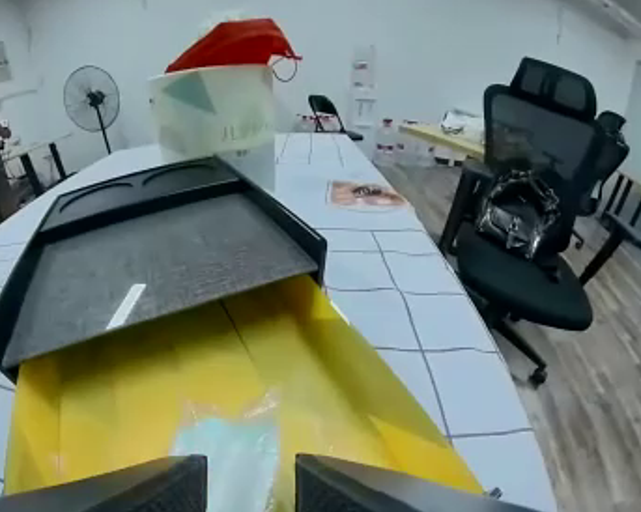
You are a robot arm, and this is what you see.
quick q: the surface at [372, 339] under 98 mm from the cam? No.
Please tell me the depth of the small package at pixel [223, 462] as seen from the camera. 104 mm.
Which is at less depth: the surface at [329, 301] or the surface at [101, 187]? The surface at [329, 301].
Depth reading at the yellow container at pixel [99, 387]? 135 mm.
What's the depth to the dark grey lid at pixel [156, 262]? 167 mm.
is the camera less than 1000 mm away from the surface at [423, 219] No.
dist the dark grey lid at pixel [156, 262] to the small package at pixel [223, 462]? 132 mm.
